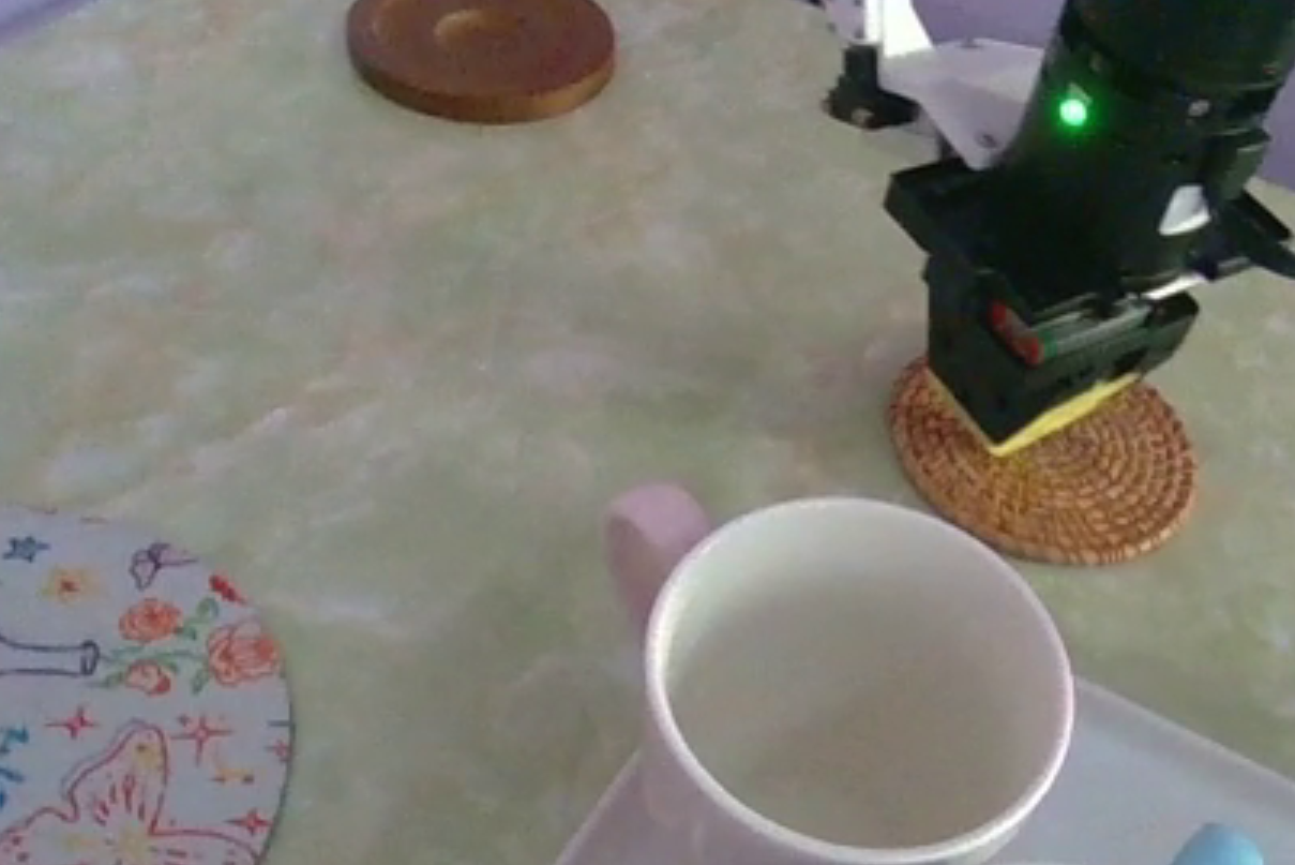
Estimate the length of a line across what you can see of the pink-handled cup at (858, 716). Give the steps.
Real size ≈ 8.2 cm
Opposite edges: (642, 748), (1072, 685)
Size in the image = √((1072 - 642)² + (748 - 685)²) = 435 px
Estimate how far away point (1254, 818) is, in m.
0.345
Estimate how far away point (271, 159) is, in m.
0.471
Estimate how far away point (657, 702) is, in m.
0.226
